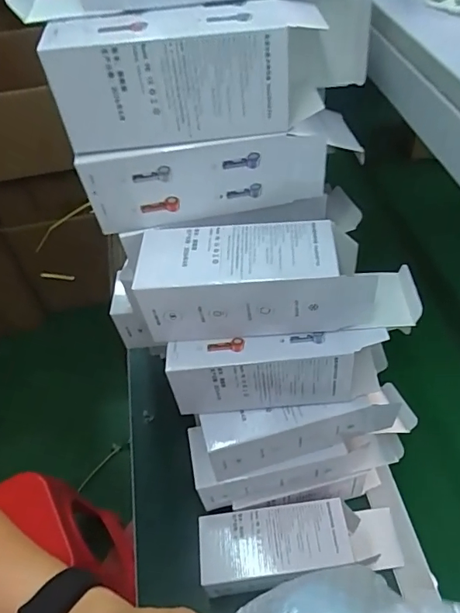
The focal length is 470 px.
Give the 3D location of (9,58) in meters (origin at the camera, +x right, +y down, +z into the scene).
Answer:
(-0.618, -0.696, 1.428)

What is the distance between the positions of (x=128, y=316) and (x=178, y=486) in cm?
33.1

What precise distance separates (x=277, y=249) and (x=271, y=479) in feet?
0.836

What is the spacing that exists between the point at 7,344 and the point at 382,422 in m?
1.527

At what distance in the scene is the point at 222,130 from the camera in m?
0.362

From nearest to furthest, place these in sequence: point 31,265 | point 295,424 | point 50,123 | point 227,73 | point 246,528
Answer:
point 227,73 < point 295,424 < point 246,528 < point 50,123 < point 31,265

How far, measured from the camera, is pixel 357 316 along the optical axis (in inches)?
15.63

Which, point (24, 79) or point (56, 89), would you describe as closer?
point (56, 89)

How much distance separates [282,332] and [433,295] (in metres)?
0.531

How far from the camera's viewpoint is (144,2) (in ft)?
1.135

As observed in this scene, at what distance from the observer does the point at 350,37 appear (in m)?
0.370

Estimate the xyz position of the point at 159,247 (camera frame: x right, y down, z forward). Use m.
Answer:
(-0.063, -0.052, 0.436)

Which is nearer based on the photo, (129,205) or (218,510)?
(129,205)

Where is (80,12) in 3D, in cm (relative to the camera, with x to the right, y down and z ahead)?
(-10.2, -20.2, 34.7)

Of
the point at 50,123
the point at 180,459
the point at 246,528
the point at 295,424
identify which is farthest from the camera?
the point at 50,123

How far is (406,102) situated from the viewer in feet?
1.294

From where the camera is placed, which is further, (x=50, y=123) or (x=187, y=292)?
(x=50, y=123)

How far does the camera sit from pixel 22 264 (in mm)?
1571

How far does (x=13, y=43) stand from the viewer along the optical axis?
1.424m

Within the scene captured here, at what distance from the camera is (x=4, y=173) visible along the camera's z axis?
1.404m

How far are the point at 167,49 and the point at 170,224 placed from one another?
0.140 meters

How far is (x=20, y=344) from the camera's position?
1.682 metres

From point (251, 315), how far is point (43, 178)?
126.7cm
